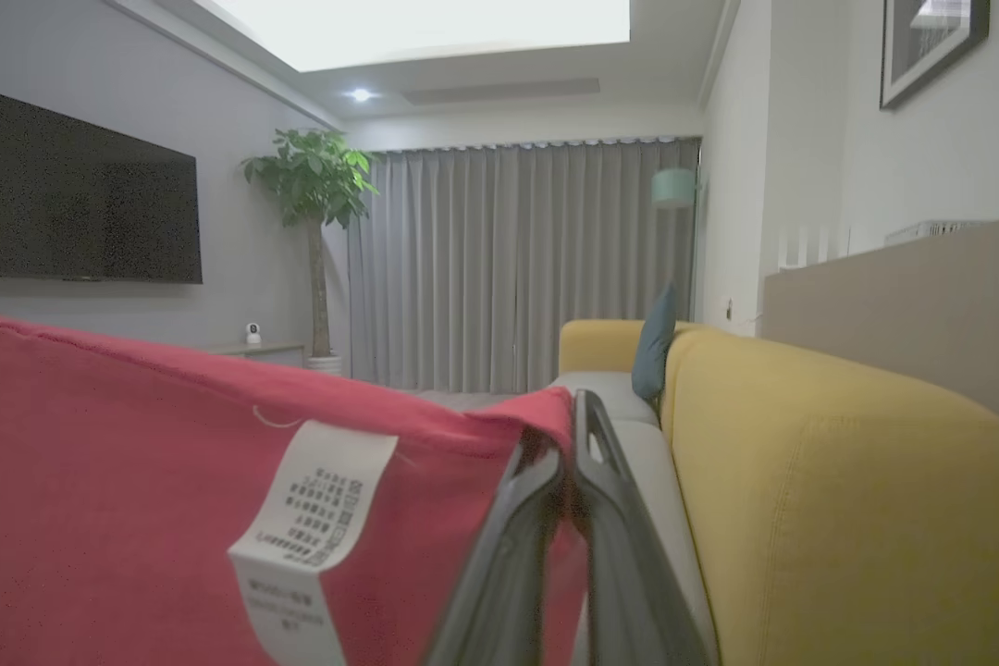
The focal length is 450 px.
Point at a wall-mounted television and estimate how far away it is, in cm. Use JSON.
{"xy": [83, 204], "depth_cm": 193.7}
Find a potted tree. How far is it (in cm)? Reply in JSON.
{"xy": [316, 232], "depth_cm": 336.3}
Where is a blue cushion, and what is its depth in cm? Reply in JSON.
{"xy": [653, 356], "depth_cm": 185.5}
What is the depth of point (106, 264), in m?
2.058
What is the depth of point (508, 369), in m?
3.998
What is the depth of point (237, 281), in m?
2.907
